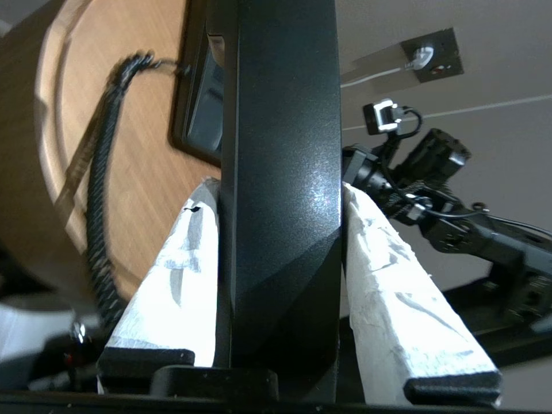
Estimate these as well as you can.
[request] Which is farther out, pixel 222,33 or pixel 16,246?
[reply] pixel 16,246
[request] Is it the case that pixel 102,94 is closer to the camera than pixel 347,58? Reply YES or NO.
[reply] YES
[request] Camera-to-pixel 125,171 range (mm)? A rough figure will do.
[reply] 344 mm
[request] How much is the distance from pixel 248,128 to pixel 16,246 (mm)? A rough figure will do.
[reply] 357 mm
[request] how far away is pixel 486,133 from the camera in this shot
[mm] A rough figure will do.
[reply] 970 mm
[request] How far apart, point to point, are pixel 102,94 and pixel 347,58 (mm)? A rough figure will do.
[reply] 594 mm
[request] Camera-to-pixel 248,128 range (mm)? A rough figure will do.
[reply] 97 mm
